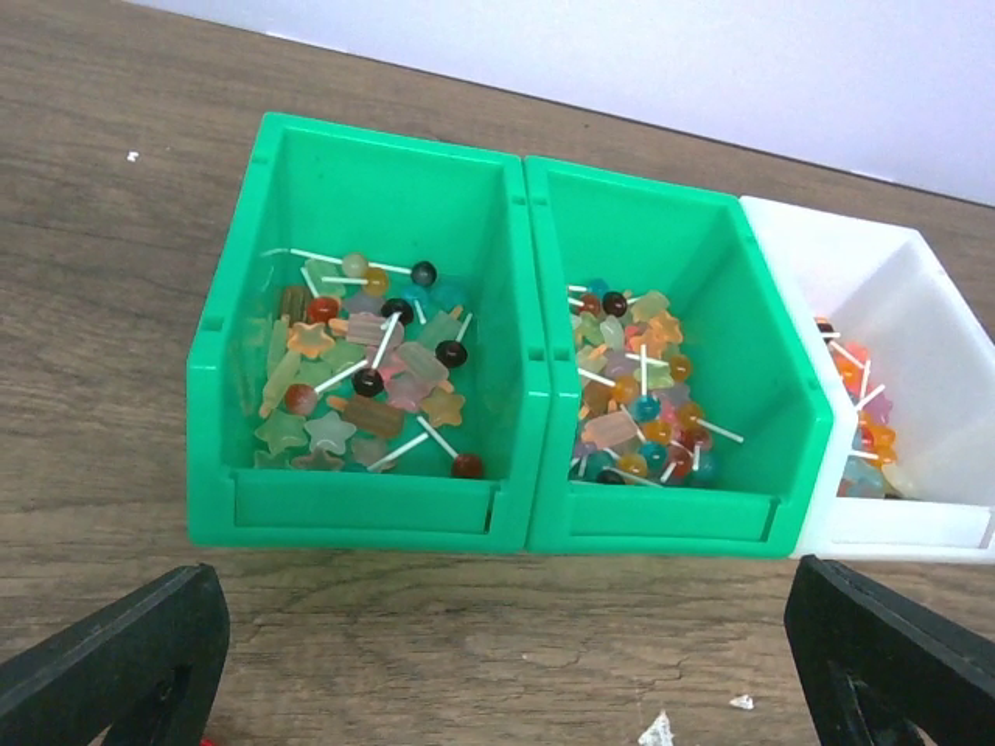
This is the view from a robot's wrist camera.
Based on the wrist camera, what up or down move of the end effector aligns it with the green plastic tray located at column 641, row 233 (millimeters)? Leave out the unit. Positive means up. 4
Is the fingertip distance to the white bin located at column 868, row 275 shorter than 820 millimeters? True or false? True.
Left or right of the gripper: the green plastic tray located at column 641, row 233? right
So how far away from us is the green plastic tray located at column 641, row 233 in this picture (millimeters)? Leave out the unit. 329
